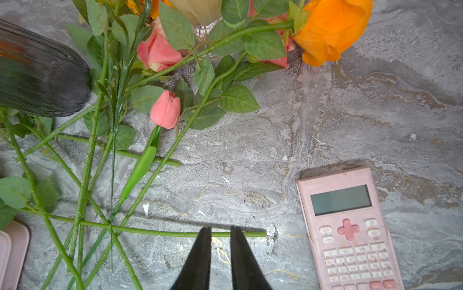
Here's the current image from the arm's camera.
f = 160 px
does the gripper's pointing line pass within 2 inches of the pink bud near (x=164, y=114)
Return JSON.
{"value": false}
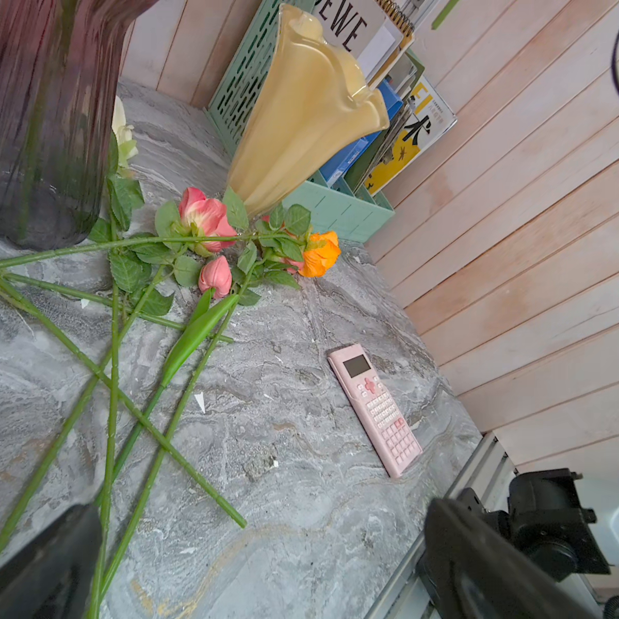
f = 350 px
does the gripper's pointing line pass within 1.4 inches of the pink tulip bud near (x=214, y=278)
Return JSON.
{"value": false}
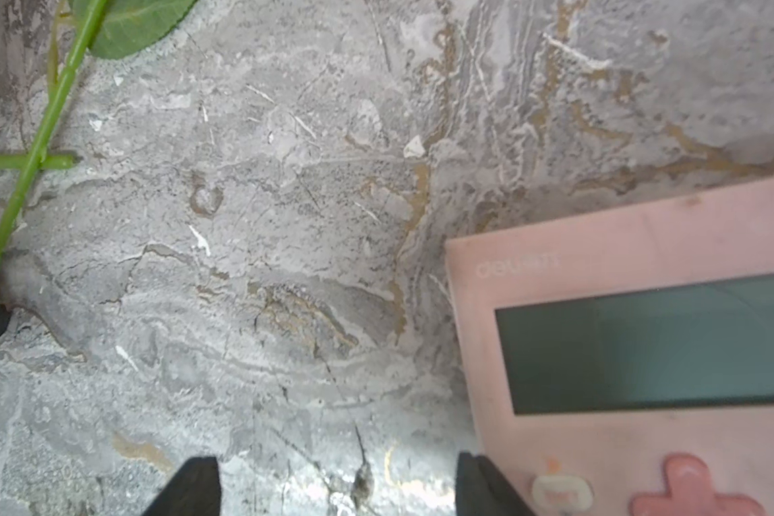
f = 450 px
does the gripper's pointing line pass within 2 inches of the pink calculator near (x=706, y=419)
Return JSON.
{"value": false}
